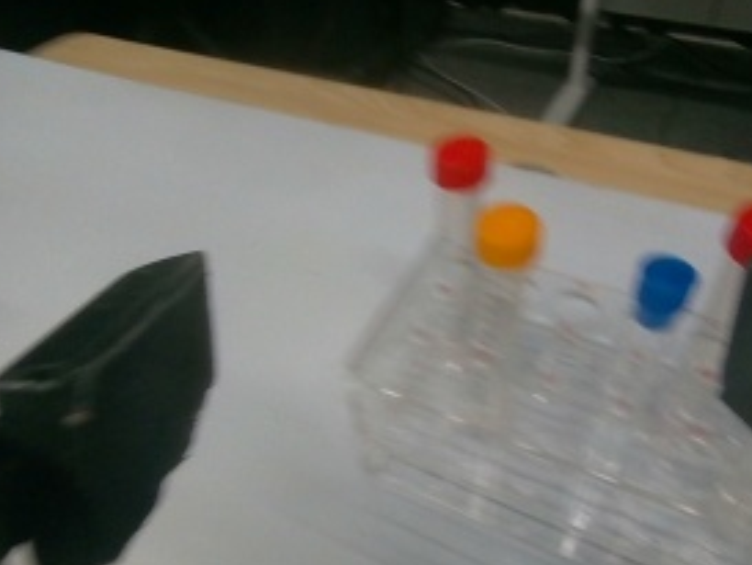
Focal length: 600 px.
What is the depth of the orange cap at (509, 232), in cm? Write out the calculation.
Physical size ≈ 2.0 cm
Edge pixels: (509, 205), (509, 268)
Size in pixels = 268 − 205 = 63 px
Distance = focal length × physical size / size in pixels = 600 × 2.0 / 63 = 19.0 cm
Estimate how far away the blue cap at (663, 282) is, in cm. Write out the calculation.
Physical size ≈ 2.1 cm
Edge pixels: (644, 322), (676, 258)
Size in pixels = √((676 − 644)² + (322 − 258)²) = 72 px
Distance = focal length × physical size / size in pixels = 600 × 2.1 / 72 = 17.5 cm
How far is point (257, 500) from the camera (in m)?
0.245
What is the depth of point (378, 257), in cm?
35.1
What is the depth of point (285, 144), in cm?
44.5
